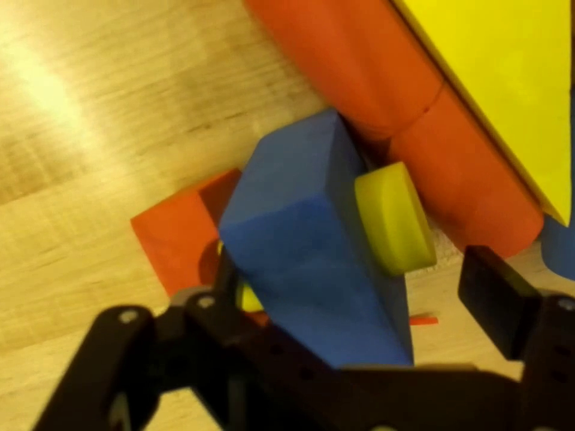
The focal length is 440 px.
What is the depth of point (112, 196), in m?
0.219
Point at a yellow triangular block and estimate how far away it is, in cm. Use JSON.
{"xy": [513, 78], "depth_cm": 14.9}
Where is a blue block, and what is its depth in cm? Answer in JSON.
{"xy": [309, 258], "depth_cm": 13.4}
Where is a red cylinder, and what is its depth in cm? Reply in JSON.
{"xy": [465, 185], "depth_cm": 16.9}
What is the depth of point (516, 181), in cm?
17.0
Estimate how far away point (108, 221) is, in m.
0.225
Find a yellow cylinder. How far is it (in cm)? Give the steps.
Location: (396, 218)
Opposite edges: (377, 169), (411, 271)
Size in pixels = sqrt((411 - 377)**2 + (271 - 169)**2) = 108 px
Real size ~ 3.8 cm
Distance = focal length * real size / size in pixels = 440 * 3.8 / 108 = 15.5 cm
